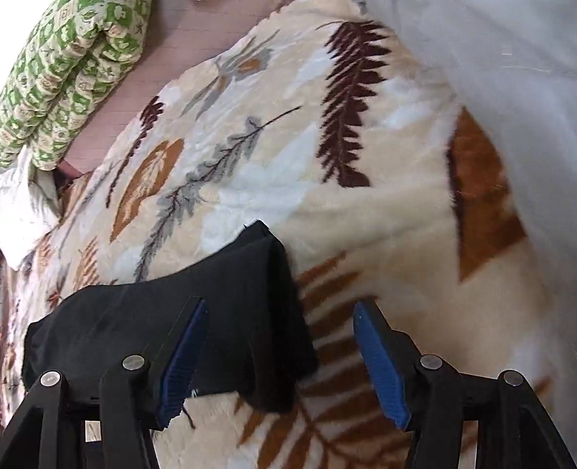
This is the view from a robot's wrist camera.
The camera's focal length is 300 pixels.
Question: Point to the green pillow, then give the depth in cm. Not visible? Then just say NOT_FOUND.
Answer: <84, 39>, 28 cm

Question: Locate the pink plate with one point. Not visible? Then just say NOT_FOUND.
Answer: NOT_FOUND

